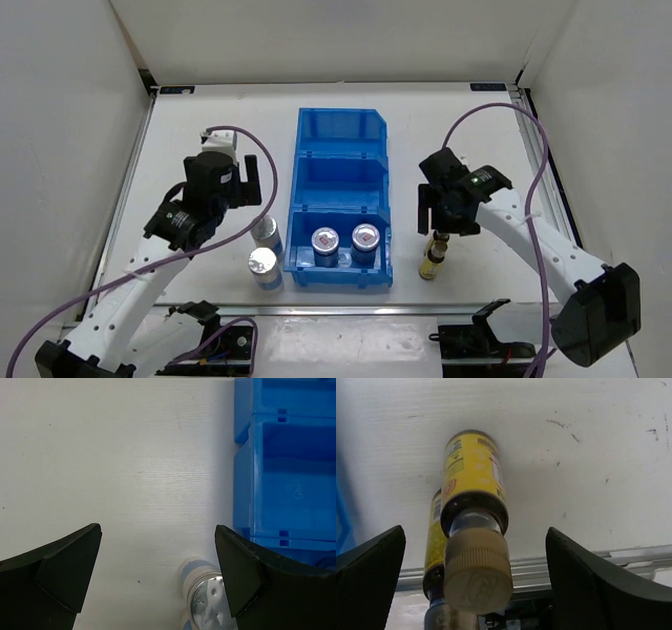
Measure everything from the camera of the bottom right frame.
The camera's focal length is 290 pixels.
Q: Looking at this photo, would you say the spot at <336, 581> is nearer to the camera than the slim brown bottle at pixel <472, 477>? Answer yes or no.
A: Yes
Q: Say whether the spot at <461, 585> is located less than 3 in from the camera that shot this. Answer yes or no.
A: No
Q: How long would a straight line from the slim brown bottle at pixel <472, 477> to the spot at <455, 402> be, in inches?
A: 3.5
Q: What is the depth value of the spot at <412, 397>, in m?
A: 0.215
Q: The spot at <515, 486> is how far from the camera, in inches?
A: 10.4
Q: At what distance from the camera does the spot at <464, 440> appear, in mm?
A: 211
